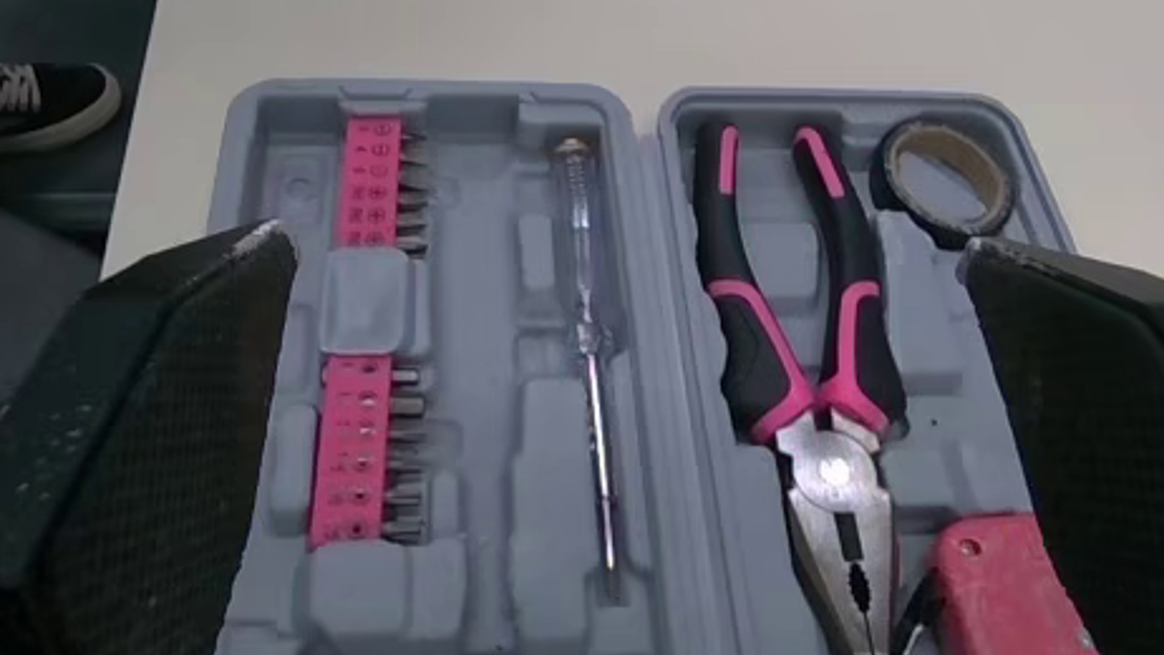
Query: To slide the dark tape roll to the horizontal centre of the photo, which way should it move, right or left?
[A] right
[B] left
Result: B
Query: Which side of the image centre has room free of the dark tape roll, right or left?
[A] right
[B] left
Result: B
